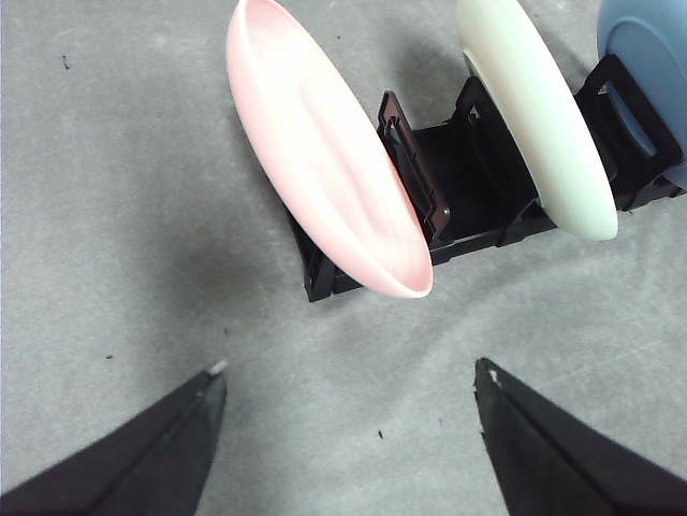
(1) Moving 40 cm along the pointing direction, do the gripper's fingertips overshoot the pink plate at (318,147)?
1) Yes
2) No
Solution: 1
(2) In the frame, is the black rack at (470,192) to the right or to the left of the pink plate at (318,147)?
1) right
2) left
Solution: 1
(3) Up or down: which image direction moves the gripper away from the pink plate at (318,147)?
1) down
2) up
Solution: 1
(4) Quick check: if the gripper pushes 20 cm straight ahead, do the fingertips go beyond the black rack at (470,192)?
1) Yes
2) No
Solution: 2
